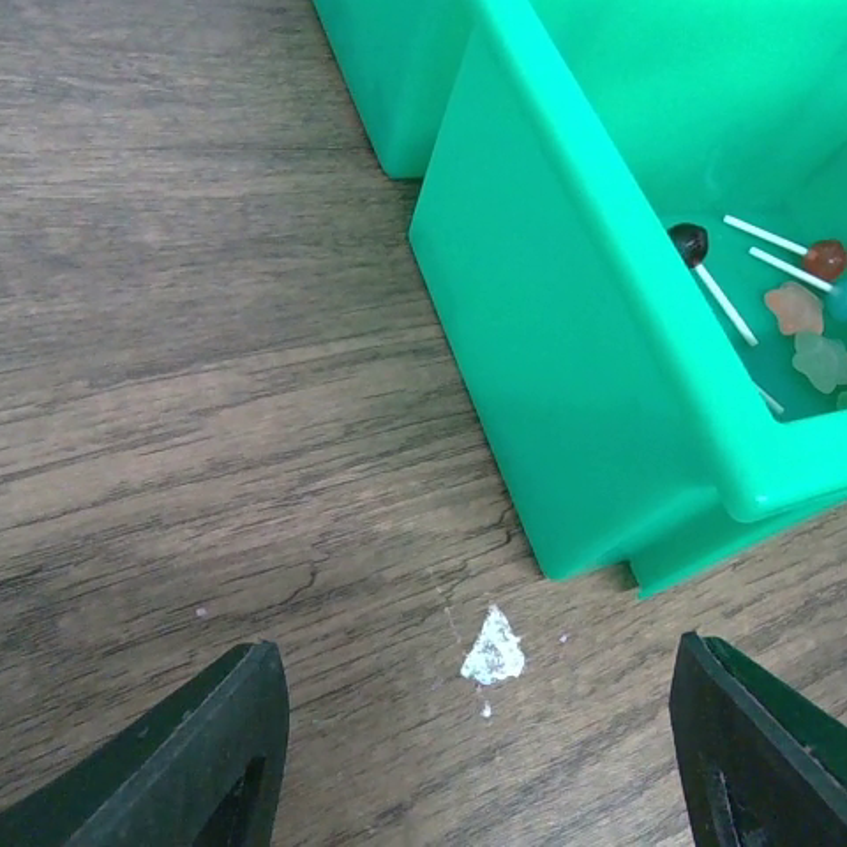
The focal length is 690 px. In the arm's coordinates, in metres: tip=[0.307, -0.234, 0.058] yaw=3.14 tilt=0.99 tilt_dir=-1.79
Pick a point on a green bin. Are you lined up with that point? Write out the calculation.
Green bin: at (655, 486)
Where the gripper would land if lowered straight down: (404, 724)
Offset right in the image ≈ 0.028 m
Offset up in the image ≈ 0.030 m
Image right, in the arm's axes = (cos(yaw), sin(yaw)) = (cos(3.14), sin(3.14)) = (-1.000, 0.002)
Image up, in the arm's axes = (-sin(yaw), cos(yaw)) = (-0.002, -1.000)
Move = offset right * image right + offset up * image up = 0.028 * (-1.000, 0.002) + 0.030 * (-0.002, -1.000) = (-0.028, -0.030) m
Target = tip + move = (0.307, -0.234) + (-0.028, -0.030) = (0.279, -0.264) m
Length of the move = sqrt((-0.028)^2 + (-0.030)^2) = 0.041 m
Lined up (within 0.02 m)? 0.041 >= 0.02, so no
